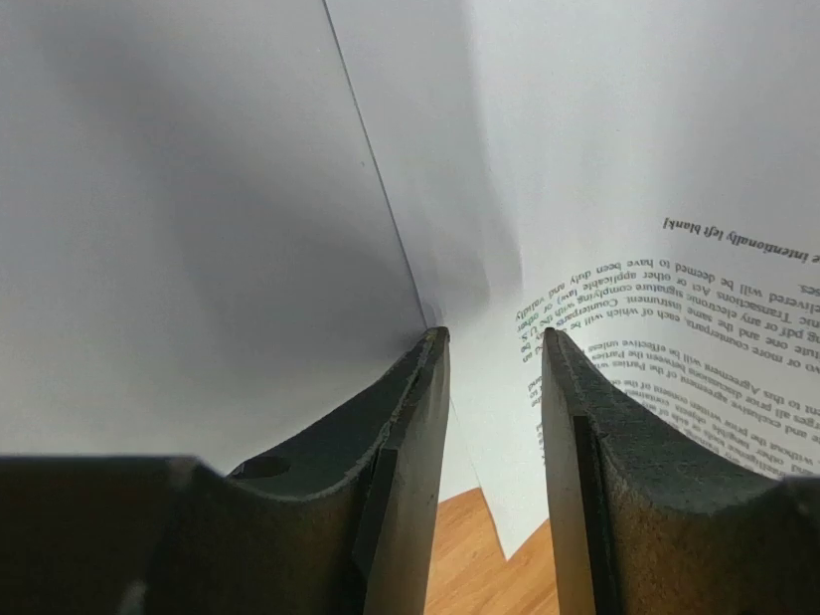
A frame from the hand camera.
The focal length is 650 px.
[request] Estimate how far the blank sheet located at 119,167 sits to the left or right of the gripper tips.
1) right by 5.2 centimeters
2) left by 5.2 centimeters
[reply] 2)
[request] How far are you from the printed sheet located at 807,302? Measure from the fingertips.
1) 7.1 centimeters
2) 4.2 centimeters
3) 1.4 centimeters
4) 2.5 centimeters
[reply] 1)
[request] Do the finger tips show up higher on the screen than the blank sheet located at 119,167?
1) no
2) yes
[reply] 1)
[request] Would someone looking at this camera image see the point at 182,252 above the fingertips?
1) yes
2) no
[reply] 1)
